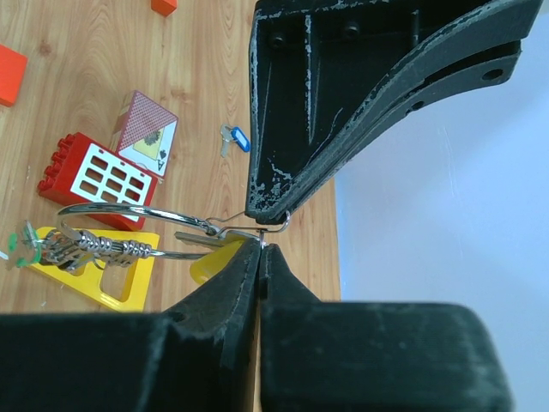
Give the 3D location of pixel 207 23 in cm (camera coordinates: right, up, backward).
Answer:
(-10.5, 28.4, -57.0)

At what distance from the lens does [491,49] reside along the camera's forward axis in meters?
0.137

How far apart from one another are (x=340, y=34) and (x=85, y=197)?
296 mm

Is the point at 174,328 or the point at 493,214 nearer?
the point at 174,328

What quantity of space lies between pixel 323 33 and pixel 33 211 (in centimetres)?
32.1

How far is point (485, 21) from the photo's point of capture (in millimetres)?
118

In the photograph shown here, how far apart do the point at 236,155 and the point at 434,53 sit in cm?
46.7

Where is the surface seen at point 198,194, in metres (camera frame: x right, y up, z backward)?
(-0.103, 0.016, -0.502)

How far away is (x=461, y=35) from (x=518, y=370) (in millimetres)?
629

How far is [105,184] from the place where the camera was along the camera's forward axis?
1.199ft

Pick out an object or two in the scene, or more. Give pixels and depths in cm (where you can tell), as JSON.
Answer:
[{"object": "keyring", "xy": [109, 209]}, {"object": "blue-headed key", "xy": [235, 138], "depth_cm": 57.5}]

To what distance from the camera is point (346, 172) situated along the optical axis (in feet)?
2.700

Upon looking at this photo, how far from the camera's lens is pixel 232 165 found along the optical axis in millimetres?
564

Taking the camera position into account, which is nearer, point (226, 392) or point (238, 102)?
point (226, 392)

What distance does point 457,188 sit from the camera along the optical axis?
2.209ft

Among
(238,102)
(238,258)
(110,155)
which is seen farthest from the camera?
(238,102)

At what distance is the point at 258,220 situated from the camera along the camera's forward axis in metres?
0.145

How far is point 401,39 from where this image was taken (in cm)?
13.5
